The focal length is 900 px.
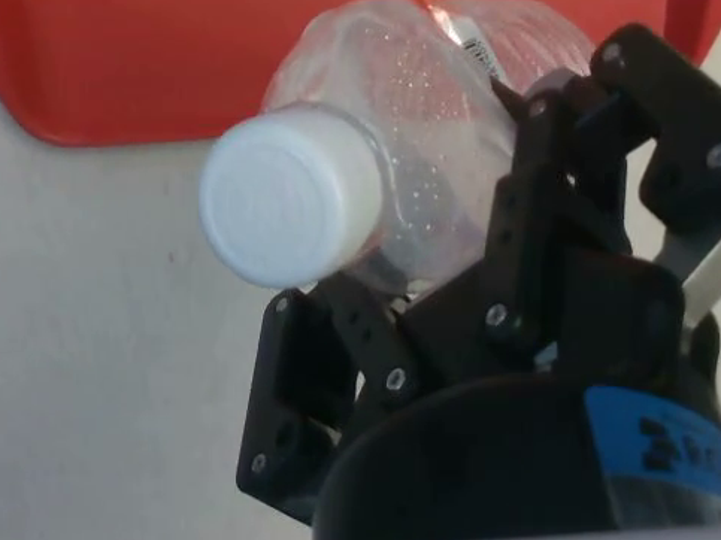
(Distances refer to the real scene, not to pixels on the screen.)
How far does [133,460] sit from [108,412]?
0.04 m

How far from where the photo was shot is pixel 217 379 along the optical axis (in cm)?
52.5

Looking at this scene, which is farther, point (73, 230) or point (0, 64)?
point (73, 230)

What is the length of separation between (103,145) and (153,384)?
0.478 feet

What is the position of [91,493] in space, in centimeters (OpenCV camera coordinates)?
(-16.0, 13.3, 54.3)

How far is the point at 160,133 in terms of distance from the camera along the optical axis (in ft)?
1.50

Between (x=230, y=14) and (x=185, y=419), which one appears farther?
(x=185, y=419)

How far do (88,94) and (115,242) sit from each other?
80mm

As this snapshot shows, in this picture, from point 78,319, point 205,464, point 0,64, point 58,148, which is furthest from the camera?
point 205,464

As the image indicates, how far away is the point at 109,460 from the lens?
0.54 metres

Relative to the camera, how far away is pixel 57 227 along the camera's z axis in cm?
47.8

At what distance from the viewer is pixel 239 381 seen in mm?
527

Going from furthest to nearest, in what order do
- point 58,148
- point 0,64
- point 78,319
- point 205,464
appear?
point 205,464
point 78,319
point 58,148
point 0,64

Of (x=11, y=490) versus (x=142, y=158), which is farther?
(x=11, y=490)

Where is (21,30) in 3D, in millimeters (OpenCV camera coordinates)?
(-160, -113, 427)

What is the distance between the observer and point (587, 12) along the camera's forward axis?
46.9 centimetres

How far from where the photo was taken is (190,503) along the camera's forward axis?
1.821ft

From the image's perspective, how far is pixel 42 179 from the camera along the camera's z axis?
46.7 centimetres

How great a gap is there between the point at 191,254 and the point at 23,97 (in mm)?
118

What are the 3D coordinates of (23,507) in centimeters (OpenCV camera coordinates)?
(-20.0, 14.1, 54.0)

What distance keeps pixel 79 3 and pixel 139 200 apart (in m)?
0.10

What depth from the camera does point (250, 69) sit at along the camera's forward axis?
0.46 m

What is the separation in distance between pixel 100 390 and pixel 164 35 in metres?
0.20
